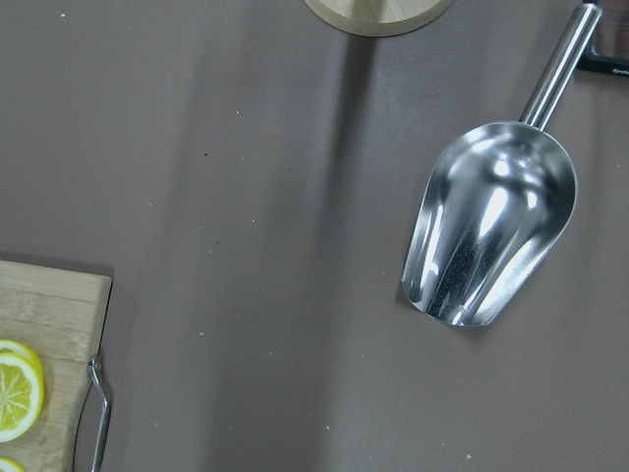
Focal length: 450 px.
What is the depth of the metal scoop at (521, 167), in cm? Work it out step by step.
Actual size ≈ 8.6 cm
Opposite edges: (469, 131), (574, 204)
Size in pixels = sqrt((574 - 469)^2 + (204 - 131)^2) = 128 px
Depth = focal length * actual size / size in pixels = 450 * 8.6 / 128 = 30.2 cm
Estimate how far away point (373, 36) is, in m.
0.37
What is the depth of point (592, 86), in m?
0.36
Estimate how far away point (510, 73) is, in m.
0.36
